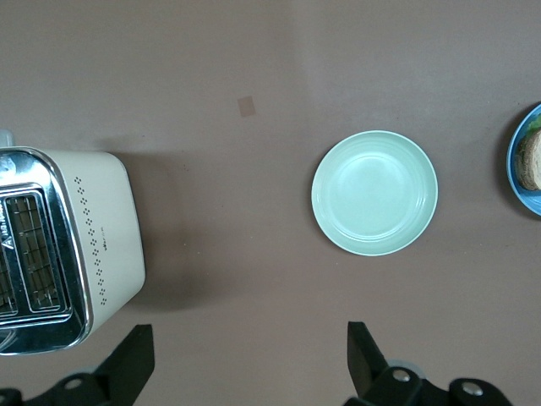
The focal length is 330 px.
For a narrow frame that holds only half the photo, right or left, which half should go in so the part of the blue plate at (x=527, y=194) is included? right
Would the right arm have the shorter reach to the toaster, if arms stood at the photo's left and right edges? no
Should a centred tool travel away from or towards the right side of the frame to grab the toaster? away from
